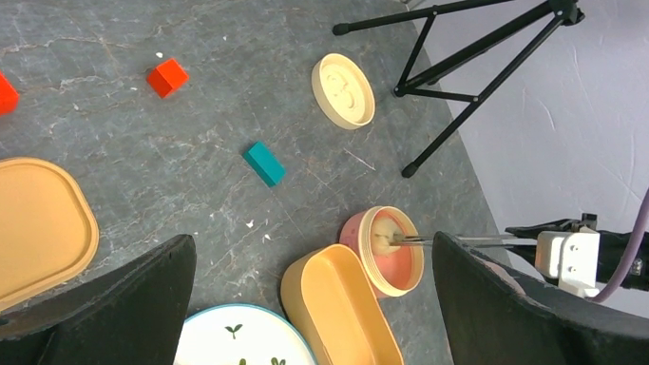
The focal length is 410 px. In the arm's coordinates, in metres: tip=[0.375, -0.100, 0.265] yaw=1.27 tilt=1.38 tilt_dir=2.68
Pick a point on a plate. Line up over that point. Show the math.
Plate: at (238, 336)
Going straight down, the gripper lands at: (112, 320)
Error right in the image ≈ 0.114 m
Error up in the image ≈ -0.006 m
Image right, in the arm's axes = (cos(yaw), sin(yaw)) = (cos(1.27), sin(1.27)) = (0.296, 0.955)
Image up, in the arm's axes = (-sin(yaw), cos(yaw)) = (-0.955, 0.296)
Move = error right × image right + error up × image up = 0.114 × (0.296, 0.955) + (-0.006) × (-0.955, 0.296) = (0.039, 0.107) m
Target = tip + move = (0.375, -0.100) + (0.039, 0.107) = (0.414, 0.007) m
Length of the move = √(0.039² + 0.107²) = 0.114 m
Lined up before moving (within 0.02 m)? 0.114 ≥ 0.02, so no
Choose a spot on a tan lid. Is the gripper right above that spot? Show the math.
Tan lid: at (1, 220)
Going straight down, the gripper lands at: (112, 320)
Error right in the image ≈ -0.091 m
Error up in the image ≈ 0.061 m
Image right, in the arm's axes = (cos(yaw), sin(yaw)) = (cos(1.27), sin(1.27)) = (0.296, 0.955)
Image up, in the arm's axes = (-sin(yaw), cos(yaw)) = (-0.955, 0.296)
Move = error right × image right + error up × image up = -0.091 × (0.296, 0.955) + 0.061 × (-0.955, 0.296) = (-0.085, -0.069) m
Target = tip + move = (0.375, -0.100) + (-0.085, -0.069) = (0.290, -0.169) m
Length of the move = √((-0.085)² + (-0.069)²) = 0.109 m
Lined up (within 0.02 m)? 0.109 ≥ 0.02, so no
